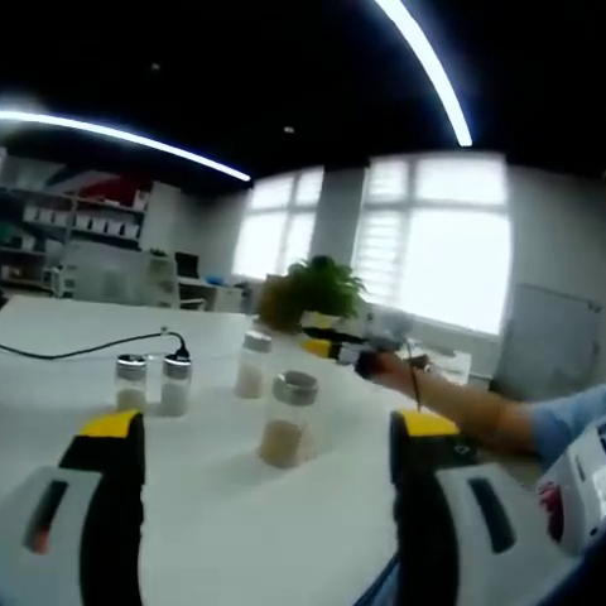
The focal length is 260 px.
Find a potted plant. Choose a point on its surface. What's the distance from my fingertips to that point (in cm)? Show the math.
Where the fingertips would meet: at (262, 401), depth ≈ 12.4 cm
Potted plant: at (318, 284), depth ≈ 110.0 cm
Ahead = object depth - fingertip depth = 110.0 - 12.4 = 97.6 cm
Right of the fingertips ≈ 21.7 cm
Down from the fingertips ≈ -11.5 cm
Distance = sqrt(ahead^2 + right^2 + down^2) = sqrt(97.6^2 + 21.7^2 + (-11.5)^2) = 100.6 cm
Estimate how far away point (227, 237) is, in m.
4.72
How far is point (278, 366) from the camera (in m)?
0.73
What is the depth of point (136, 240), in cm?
446.4
